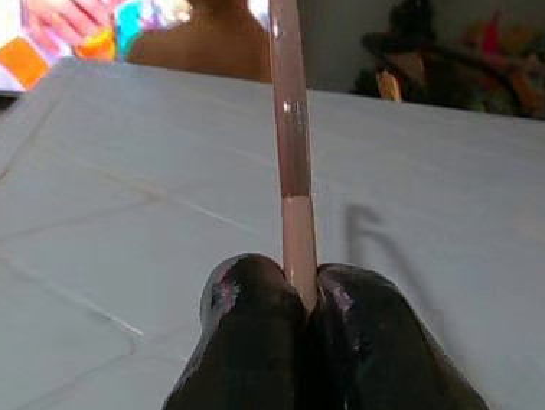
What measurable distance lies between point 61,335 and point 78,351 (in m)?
0.012

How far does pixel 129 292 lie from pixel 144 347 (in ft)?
0.130

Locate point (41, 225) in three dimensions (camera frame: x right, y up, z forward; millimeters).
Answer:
(-118, -11, 295)

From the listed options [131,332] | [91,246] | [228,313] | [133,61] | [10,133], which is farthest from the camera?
[133,61]

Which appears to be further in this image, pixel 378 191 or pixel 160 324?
pixel 378 191

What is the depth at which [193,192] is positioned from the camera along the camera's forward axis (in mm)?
363

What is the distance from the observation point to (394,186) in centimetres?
44.5

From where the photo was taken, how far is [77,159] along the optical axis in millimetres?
392

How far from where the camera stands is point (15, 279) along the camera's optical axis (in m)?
0.245

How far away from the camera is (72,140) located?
42.8cm

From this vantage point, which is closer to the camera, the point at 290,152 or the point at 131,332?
the point at 290,152

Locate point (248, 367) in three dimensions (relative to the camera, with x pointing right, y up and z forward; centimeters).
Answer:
(-0.3, -1.8, 6.4)

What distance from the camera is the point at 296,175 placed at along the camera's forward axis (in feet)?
0.339

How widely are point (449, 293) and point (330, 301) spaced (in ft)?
0.775

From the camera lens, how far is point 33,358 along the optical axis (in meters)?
0.199

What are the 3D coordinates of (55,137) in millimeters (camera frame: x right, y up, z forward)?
(-159, 49, 430)

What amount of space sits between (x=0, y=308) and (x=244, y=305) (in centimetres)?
18.1

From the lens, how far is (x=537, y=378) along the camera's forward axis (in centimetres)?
23.9

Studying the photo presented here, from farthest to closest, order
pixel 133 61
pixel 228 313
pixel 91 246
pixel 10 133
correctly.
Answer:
pixel 133 61, pixel 10 133, pixel 91 246, pixel 228 313

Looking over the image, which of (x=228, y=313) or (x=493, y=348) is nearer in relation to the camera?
(x=228, y=313)

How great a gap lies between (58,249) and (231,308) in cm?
22.0

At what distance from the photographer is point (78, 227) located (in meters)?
0.299
